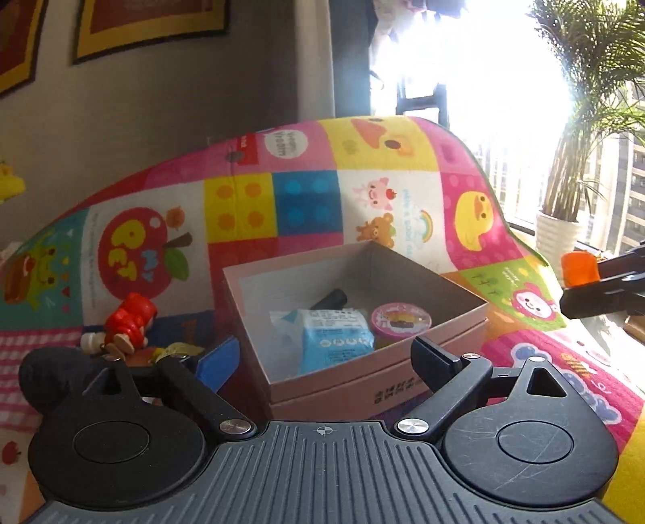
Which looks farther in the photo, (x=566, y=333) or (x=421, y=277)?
(x=566, y=333)

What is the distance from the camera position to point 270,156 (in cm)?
43.5

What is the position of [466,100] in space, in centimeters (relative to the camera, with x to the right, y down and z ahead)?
(124.5, -144.3, 212.6)

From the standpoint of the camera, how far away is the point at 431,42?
2.097 m

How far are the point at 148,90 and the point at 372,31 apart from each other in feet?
5.425

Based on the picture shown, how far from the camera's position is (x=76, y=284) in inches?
12.52

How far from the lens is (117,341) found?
249 millimetres

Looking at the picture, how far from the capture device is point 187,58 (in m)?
0.918

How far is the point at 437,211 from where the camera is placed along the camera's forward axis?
1.655 feet

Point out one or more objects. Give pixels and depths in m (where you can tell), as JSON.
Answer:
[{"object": "open pink box", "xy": [363, 377], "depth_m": 0.192}, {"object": "round pink tin", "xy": [401, 321], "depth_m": 0.262}, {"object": "black stick", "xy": [331, 300], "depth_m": 0.344}, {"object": "red figurine", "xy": [129, 323], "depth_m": 0.268}, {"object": "blue mask packet", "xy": [335, 343], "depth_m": 0.232}, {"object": "black plush", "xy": [44, 375]}]

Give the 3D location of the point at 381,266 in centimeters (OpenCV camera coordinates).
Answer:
(7.3, 0.1, 37.3)

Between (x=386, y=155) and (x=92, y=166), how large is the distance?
113.5 cm

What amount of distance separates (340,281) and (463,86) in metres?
2.655

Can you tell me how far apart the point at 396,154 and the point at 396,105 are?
2.895 m

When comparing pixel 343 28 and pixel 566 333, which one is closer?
pixel 566 333

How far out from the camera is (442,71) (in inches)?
85.50

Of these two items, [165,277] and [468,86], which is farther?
[468,86]

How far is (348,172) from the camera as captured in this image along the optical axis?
455mm
